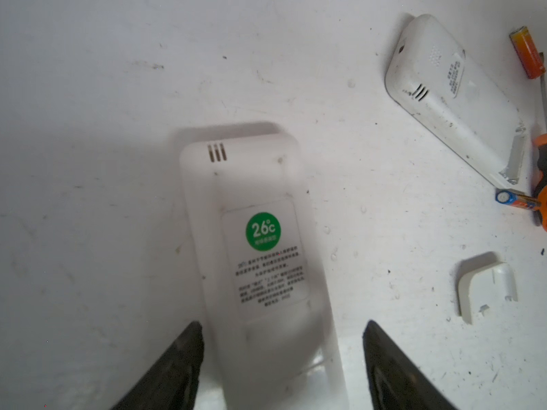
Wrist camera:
### Relative to the blue-capped battery at <514, 202>, does the white remote at <256, 231> belong to the foreground or the background of the shot?
the foreground

### If a divider is placed between the white remote at <256, 231> and the blue-capped battery at <514, 202>, on which side of it in the image does the blue-capped battery at <514, 202> end up, left or right?
right

### If a second camera were placed far out along the first camera's view direction, facing back at it, which object would it see as closer, the white remote at <256, 231> or the blue-capped battery at <514, 202>?
the blue-capped battery

### Knock the blue-capped battery at <514, 202> into the white remote at <256, 231>: which way does the white remote at <256, 231> go on camera, right or left?
left

